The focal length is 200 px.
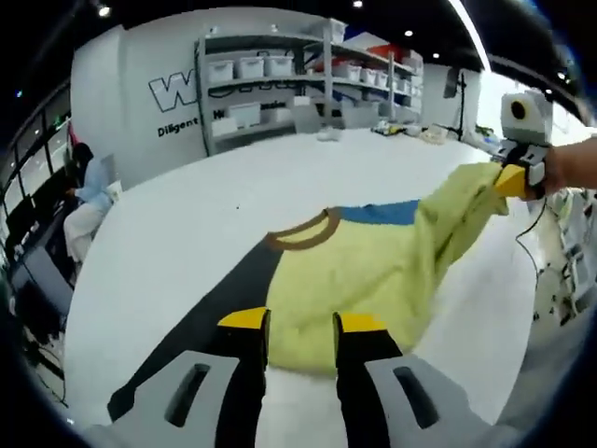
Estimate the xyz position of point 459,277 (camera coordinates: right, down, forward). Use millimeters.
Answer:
(240, 83, 224)

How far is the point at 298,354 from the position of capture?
0.153 metres

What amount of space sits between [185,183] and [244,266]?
49.4 centimetres

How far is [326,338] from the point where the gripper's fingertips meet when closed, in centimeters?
7.7

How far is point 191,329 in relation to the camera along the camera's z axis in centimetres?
18.7

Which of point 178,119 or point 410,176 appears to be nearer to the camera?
point 410,176

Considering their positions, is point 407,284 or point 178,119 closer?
point 407,284

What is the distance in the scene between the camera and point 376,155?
705mm

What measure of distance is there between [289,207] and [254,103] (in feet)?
7.069

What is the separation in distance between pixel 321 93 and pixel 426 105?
307.2cm

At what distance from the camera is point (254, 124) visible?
81.83 inches

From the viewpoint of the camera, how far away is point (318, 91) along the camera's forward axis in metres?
2.610

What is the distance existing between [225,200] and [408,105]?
16.113 feet

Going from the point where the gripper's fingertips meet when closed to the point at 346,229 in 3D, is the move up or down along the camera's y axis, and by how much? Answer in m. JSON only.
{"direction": "up", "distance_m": 0.041}

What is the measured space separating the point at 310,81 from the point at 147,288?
125.69 inches

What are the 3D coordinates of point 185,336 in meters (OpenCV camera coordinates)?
(-0.141, 0.135, 0.178)

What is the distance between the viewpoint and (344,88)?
286.5 cm

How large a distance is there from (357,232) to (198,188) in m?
0.483

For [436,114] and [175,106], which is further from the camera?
[436,114]

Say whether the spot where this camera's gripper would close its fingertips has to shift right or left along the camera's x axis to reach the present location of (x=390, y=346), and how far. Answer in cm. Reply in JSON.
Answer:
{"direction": "right", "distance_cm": 3.9}

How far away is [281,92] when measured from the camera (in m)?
2.386

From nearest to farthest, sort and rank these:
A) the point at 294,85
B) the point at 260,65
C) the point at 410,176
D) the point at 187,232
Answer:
the point at 187,232
the point at 410,176
the point at 260,65
the point at 294,85

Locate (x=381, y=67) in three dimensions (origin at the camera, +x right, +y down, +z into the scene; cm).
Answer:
(156.9, -307.4, 277.0)

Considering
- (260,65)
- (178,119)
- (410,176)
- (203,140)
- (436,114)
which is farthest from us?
(436,114)

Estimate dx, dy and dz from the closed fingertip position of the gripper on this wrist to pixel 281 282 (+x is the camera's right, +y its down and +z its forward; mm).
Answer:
(-25, 26, 125)

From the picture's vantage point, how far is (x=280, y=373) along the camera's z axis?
15.5cm

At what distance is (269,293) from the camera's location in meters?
0.236
